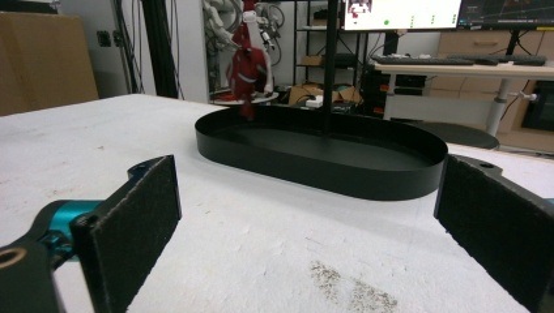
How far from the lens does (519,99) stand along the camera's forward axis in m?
1.921

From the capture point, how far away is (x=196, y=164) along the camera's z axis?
0.317 metres

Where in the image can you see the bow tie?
(250, 72)

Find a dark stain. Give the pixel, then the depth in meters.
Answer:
(353,291), 0.159 meters

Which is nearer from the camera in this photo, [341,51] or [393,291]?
[393,291]

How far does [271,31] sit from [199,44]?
116.1 cm

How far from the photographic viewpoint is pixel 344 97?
2.513m

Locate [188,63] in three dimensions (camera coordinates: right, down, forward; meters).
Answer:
(-0.676, -0.716, 2.179)

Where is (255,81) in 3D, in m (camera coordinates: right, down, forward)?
(-0.029, -0.101, 0.383)

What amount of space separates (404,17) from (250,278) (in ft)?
5.563

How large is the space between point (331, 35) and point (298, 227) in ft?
0.855

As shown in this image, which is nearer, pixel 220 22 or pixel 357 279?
pixel 357 279

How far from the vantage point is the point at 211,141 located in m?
0.311

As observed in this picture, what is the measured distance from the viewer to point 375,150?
357mm

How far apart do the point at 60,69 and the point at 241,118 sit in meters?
1.676

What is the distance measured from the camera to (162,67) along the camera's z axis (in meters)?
1.268

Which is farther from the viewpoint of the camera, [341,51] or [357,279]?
[341,51]

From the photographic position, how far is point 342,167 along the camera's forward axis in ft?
0.811

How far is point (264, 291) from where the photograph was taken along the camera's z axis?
16.0 cm

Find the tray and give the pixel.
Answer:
(327,153)
